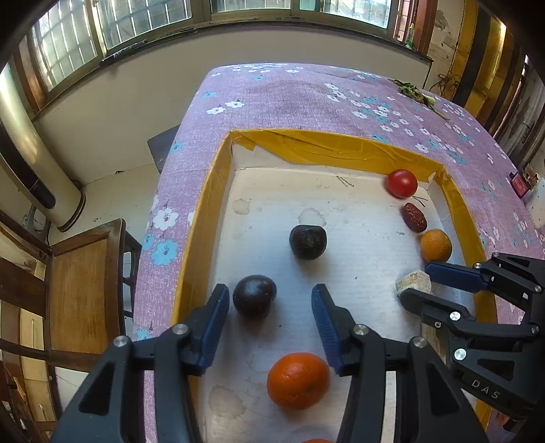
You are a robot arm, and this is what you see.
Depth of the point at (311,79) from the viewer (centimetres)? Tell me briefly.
The depth of the point at (311,79) is 30.4 cm.
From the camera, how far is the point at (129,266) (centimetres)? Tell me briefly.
In camera coordinates, the point at (129,266) has a depth of 55.0 cm.
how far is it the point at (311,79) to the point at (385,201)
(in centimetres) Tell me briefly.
The point at (311,79) and the point at (385,201) are 28.6 cm apart.
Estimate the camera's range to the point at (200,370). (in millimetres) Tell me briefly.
Relative to the camera, the point at (200,370) sits at a depth of 63 mm.
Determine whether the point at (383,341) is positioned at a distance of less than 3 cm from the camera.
nope
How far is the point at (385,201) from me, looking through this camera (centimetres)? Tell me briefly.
Looking through the camera, the point at (385,201) is about 17.7 cm away.
